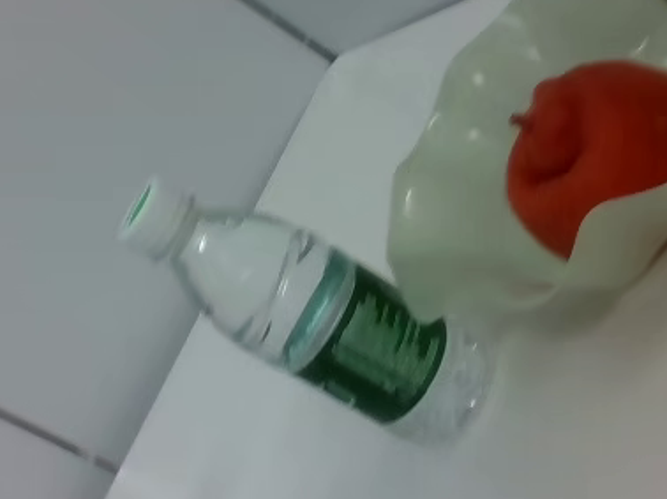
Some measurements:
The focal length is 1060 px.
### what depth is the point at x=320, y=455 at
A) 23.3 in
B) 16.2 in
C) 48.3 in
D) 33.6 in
A

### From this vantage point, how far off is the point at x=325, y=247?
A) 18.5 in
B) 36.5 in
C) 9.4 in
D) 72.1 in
A

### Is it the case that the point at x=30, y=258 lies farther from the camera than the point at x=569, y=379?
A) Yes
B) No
A

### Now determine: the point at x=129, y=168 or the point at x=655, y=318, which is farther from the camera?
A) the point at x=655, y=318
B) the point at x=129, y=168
B

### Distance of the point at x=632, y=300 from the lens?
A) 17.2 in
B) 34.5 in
A

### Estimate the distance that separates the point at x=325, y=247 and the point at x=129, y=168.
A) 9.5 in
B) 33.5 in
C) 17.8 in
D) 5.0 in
C

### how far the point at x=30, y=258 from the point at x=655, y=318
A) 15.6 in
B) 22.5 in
B

